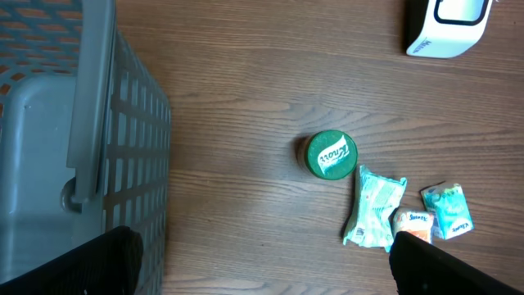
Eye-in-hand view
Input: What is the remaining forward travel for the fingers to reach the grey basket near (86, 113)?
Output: 7.1 cm
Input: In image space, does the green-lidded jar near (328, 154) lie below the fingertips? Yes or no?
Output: No
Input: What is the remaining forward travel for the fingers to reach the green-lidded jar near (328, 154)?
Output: 22.7 cm
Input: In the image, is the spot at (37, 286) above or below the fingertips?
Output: Below
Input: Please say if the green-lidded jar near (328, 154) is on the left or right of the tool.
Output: Right
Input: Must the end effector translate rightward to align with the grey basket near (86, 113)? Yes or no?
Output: No
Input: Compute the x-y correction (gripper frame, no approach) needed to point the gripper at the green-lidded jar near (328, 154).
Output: Right: 8.3 cm; down: 8.2 cm
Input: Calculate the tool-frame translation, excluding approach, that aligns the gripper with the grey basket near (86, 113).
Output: Left: 9.9 cm; up: 2.4 cm
